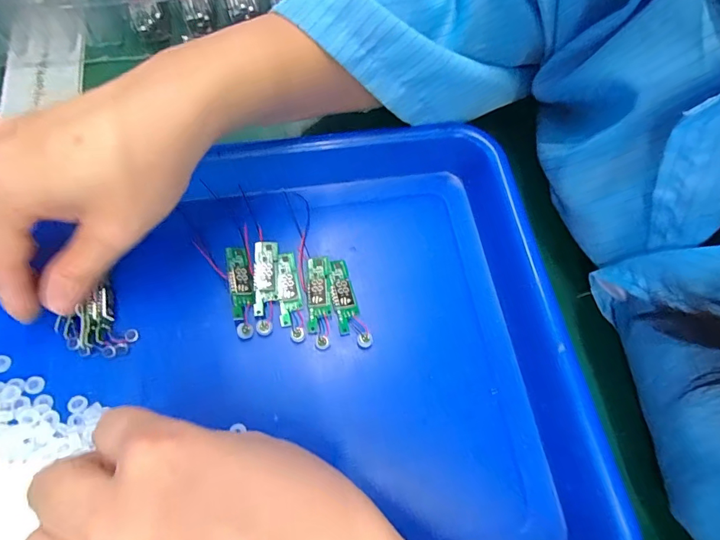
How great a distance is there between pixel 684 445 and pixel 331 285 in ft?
0.56

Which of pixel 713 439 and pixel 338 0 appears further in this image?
pixel 338 0

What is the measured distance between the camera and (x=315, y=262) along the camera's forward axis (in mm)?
238

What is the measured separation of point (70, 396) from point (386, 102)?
21.8 centimetres

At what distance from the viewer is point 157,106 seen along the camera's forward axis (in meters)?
0.17

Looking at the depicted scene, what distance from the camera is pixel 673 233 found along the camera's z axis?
0.582 ft

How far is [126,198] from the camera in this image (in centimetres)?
17.7

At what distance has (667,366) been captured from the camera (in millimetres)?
178

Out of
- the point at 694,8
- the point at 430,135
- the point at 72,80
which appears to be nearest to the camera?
the point at 694,8

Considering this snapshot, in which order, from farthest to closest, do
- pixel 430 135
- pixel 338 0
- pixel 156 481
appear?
pixel 430 135 → pixel 338 0 → pixel 156 481

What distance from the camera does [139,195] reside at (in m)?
0.18

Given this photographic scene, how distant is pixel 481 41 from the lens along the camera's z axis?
0.782ft

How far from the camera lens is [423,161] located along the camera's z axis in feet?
0.87

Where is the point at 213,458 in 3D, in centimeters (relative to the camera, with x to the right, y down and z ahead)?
(-4.5, 5.8, 13.1)

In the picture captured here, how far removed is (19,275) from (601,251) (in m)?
0.28

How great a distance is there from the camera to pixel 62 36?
0.29m

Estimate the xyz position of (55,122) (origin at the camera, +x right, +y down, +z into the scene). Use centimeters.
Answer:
(-11.9, -5.8, 16.7)

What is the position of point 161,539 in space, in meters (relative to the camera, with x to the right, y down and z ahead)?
(-0.054, 0.074, 0.117)

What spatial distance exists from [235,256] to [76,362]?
0.306 feet

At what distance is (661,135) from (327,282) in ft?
0.53

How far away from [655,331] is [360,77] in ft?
0.59

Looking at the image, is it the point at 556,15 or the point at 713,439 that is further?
the point at 556,15
